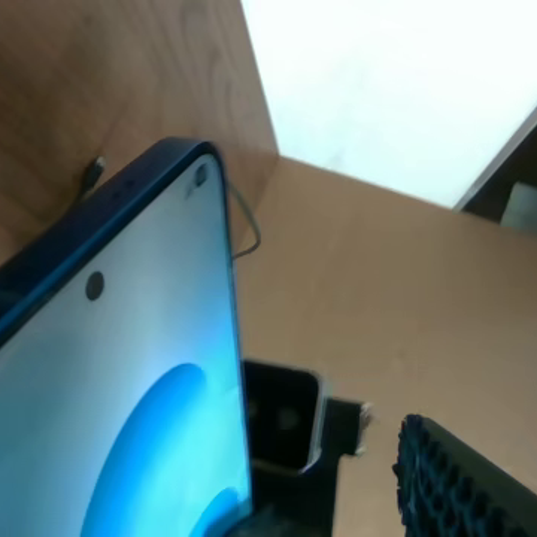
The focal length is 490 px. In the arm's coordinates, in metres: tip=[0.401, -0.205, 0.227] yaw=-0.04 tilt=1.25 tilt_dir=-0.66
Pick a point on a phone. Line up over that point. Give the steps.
Phone: pixel (123, 393)
Where the gripper would land: (205, 427)
Error right in the image ≈ -0.006 m
Error up in the image ≈ 0.032 m
Image right, in the arm's axes = (cos(yaw), sin(yaw)) = (cos(-0.04), sin(-0.04)) = (0.999, -0.040)
Image up, in the arm's axes = (-sin(yaw), cos(yaw)) = (0.040, 0.999)
Move = error right × image right + error up × image up = -0.006 × (0.999, -0.040) + 0.032 × (0.040, 0.999) = (-0.005, 0.032) m
New position = tip + move = (0.401, -0.205) + (-0.005, 0.032) = (0.396, -0.173) m
Distance to move = √((-0.005)² + 0.032²) = 0.032 m
Lined up before the move (within 0.02 m)? 0.032 ≥ 0.02, so no
